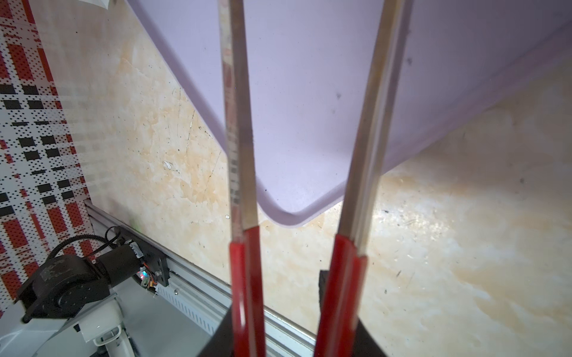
camera to the spot at pixel <298, 270> distance pls
Reply in plain English. It's 21.4 cm away.
What's the straight distance from the spot at pixel <298, 270> over to the spot at pixel <150, 17>? Reply in plain English. They're about 31.4 cm apart.
Tell me how far into the scene the spot at pixel <382, 318> sits, measured from the camera. Reply in plain English. Maybe 17.7 cm.
Compare the depth of the spot at pixel <194, 256> and the spot at pixel <527, 332>; which is closer to the camera? Reply in plain English. Looks like the spot at pixel <527, 332>.
What's the depth of the spot at pixel <322, 41> in this frame? Reply in plain English. It's about 14.2 cm away.
Who's farther from the camera here, the spot at pixel <150, 17> or the spot at pixel <190, 222>? Reply in plain English. The spot at pixel <190, 222> is the more distant one.
